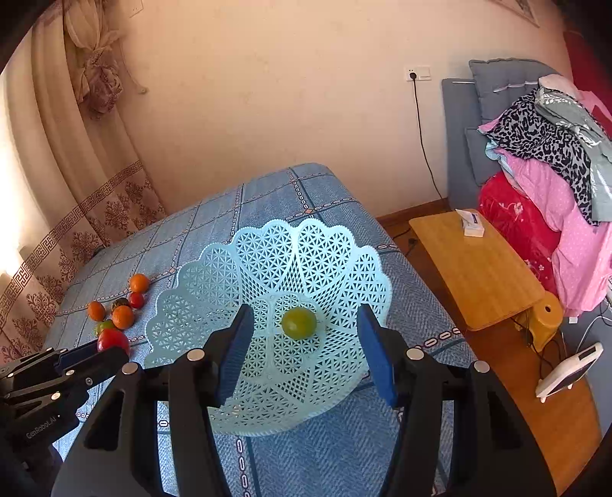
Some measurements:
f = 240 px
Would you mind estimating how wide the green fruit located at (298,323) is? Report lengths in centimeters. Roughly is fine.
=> 3 centimeters.
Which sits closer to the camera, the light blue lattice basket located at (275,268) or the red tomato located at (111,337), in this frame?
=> The red tomato.
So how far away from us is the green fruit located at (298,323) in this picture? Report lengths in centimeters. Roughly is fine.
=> 18 centimeters.
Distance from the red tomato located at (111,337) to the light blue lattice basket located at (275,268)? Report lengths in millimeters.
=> 184 millimeters.
